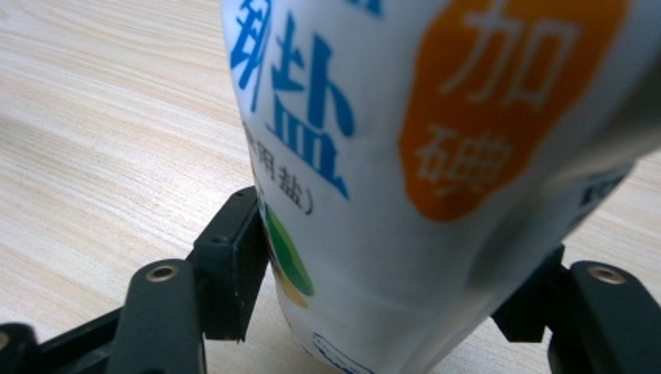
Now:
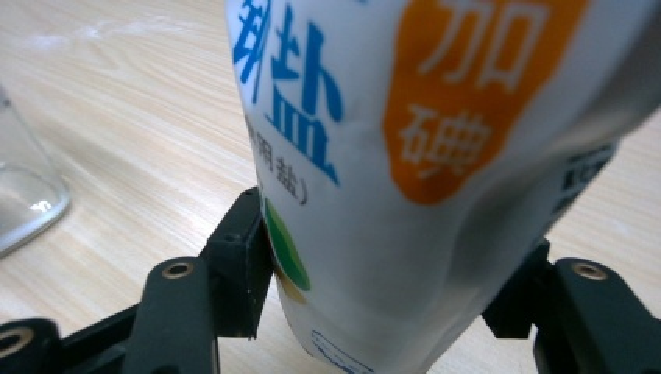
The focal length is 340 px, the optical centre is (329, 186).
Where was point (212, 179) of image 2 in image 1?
[138, 133]
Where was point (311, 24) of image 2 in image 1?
moved
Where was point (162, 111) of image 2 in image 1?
[72, 62]
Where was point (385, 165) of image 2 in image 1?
moved
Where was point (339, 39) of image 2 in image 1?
moved
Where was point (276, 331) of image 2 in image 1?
hidden
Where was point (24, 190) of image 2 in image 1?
out of view
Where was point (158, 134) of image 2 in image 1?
[67, 89]
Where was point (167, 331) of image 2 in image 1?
on the gripper
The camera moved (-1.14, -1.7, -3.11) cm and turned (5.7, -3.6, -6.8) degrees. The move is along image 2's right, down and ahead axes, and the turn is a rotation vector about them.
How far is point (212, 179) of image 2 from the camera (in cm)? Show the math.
Same point in image 1: (138, 133)
Lens distortion: small
Corrected for the turn = (138, 133) rotated by (-5.7, 3.6, 6.8) degrees = (173, 148)
Parallax in x = 173 - 212 = -39 px
Pixels from centre = 173 - 329 = -156 px
Depth = (focal length · move right - pixels from centre · move ahead) / parallax = (340 · (-1.14) - (-156) · (-3.11)) / (-39) = (-387.6 - 485.16) / (-39) = -872.76 / (-39) = 22.4 cm
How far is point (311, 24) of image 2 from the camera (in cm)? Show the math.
Same point in image 1: it moved, so can't triangulate
Estimated depth ≈ 3.8 cm
